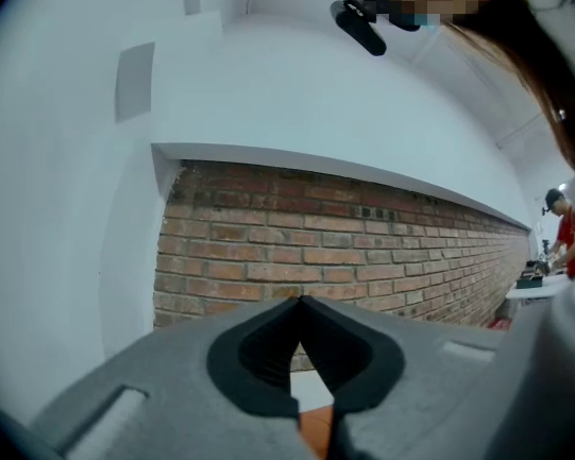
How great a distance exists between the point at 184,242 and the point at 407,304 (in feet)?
2.834

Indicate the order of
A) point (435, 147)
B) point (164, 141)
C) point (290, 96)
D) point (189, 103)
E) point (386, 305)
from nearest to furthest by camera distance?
point (164, 141) < point (189, 103) < point (290, 96) < point (386, 305) < point (435, 147)

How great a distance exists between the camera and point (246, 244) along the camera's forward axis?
1.628 ft

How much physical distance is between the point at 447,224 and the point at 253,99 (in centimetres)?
113.8

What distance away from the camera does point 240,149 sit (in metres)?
0.419

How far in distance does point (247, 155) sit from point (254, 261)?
0.326m

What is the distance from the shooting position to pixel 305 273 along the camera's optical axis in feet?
1.658

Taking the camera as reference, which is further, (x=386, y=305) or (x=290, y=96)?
(x=386, y=305)

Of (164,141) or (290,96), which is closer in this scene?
(164,141)

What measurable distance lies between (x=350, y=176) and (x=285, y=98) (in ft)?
1.209

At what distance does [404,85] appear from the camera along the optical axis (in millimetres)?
691

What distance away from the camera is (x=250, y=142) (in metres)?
0.406

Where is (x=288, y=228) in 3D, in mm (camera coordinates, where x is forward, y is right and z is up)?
(529, 3, 3)

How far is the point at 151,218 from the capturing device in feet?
1.383

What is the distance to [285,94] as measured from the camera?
0.467 m

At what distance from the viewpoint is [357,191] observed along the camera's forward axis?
0.601 meters

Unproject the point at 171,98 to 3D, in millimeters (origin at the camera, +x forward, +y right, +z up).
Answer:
(382, -404, 437)

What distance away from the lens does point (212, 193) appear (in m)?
0.513

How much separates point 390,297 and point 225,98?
93.6 centimetres

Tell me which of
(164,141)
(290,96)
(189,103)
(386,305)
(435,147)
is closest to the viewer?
(164,141)

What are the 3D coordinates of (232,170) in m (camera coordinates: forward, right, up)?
(0.538, -0.199, 0.210)

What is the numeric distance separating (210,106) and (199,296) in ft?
1.944

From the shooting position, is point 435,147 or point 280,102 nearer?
point 280,102
